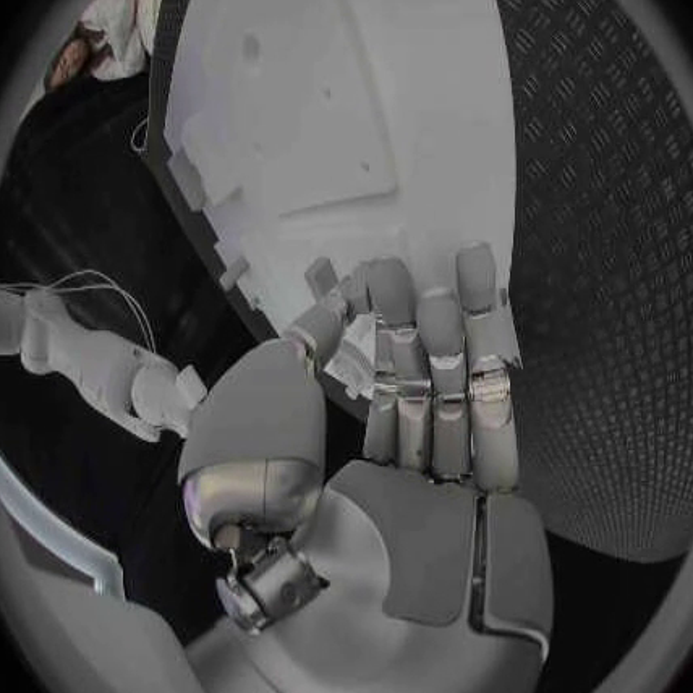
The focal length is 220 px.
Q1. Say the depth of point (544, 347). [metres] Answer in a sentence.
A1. Point (544, 347) lies at roughly 0.086 metres from the camera.

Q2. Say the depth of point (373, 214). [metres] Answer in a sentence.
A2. Point (373, 214) lies at roughly 0.104 metres from the camera.

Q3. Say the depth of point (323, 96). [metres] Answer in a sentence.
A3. Point (323, 96) lies at roughly 0.069 metres from the camera.

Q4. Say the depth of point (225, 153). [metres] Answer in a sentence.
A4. Point (225, 153) lies at roughly 0.133 metres from the camera.

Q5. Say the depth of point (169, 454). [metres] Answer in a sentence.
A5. Point (169, 454) lies at roughly 1.093 metres from the camera.

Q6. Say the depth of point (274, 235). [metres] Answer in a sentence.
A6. Point (274, 235) lies at roughly 0.176 metres from the camera.

